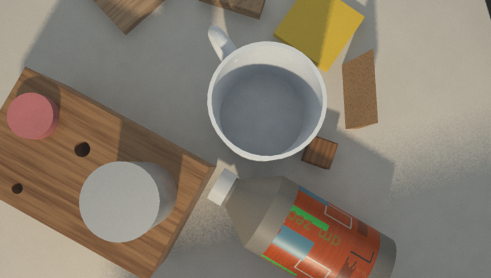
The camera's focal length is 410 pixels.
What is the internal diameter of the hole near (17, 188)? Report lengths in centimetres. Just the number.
0.8

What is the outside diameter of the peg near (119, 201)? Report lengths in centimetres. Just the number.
4.8

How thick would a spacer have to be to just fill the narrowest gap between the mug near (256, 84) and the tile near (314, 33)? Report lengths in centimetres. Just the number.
2.7

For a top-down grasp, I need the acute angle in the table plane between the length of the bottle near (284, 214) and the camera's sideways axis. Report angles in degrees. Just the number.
30

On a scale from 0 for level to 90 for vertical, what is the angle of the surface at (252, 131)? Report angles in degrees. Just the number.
0

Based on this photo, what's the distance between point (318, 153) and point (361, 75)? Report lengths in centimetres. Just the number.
7.8

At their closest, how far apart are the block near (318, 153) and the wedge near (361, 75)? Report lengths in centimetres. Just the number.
1.9

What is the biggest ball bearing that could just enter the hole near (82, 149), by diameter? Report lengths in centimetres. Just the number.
1.2

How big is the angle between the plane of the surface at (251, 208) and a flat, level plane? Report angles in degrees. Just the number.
35

